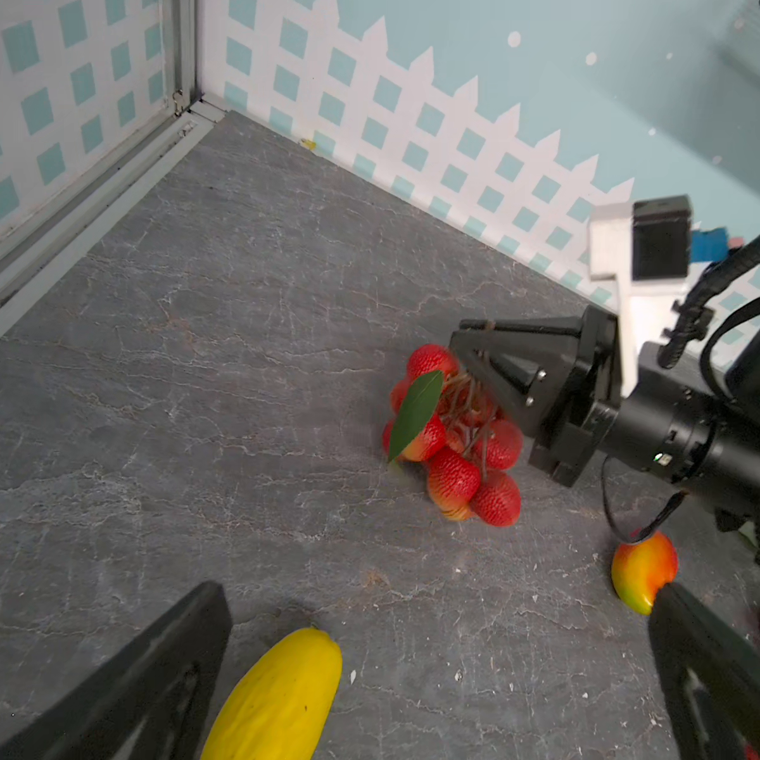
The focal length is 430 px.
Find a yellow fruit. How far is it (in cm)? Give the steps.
Position in the image: (270, 721)
Opposite edges: (236, 684), (325, 722)
Size in pixels = sqrt((325 - 236)^2 + (722 - 684)^2) = 97 px
Physical size: about 5.3 cm
Distance = focal length * physical size / size in pixels = 430 * 5.3 / 97 = 23.5 cm
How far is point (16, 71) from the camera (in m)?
0.335
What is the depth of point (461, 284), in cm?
55.0
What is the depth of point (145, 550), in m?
0.275
